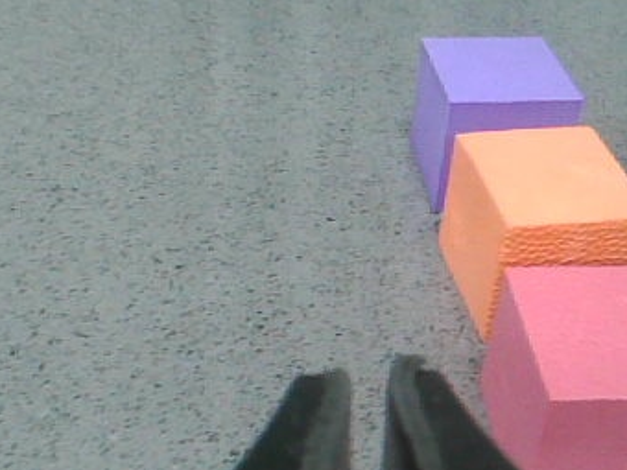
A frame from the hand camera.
Out of the point at (x=465, y=194) and the point at (x=189, y=93), which is closer in?
=> the point at (x=465, y=194)
What depth would a depth sensor at the camera report for the point at (x=546, y=150)?
=> ~351 millimeters
What distance separates the purple block at (x=495, y=104) from the camera?
=> ~384 millimeters
